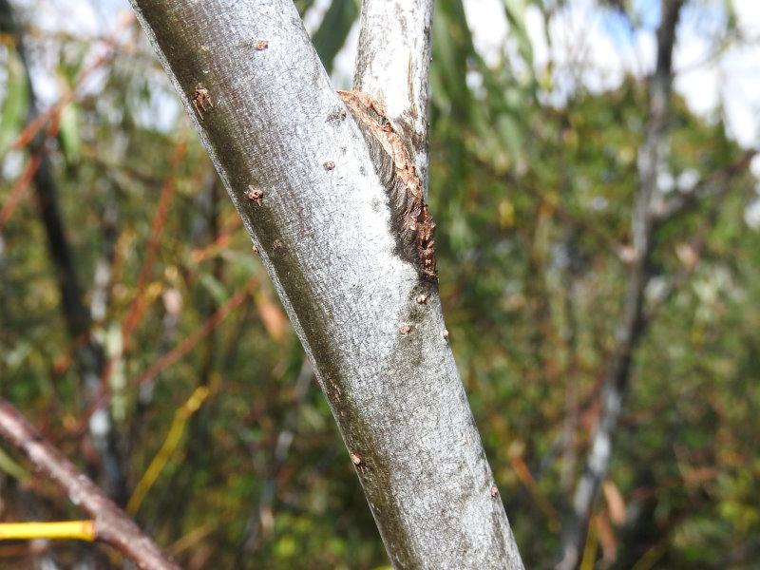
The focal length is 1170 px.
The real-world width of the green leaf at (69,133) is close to 0.02 metres.
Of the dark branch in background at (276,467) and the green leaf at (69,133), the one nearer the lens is the green leaf.
